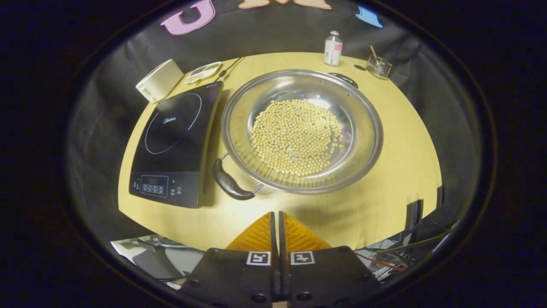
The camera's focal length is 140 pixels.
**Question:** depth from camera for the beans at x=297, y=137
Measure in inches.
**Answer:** 10 in

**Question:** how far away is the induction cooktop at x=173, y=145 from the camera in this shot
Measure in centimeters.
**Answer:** 24 cm

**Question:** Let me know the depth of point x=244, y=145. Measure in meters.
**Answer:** 0.25 m

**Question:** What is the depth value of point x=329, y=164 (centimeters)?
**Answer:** 23 cm

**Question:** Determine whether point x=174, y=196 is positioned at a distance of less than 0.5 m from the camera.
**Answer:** yes

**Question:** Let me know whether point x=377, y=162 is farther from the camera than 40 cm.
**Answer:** no

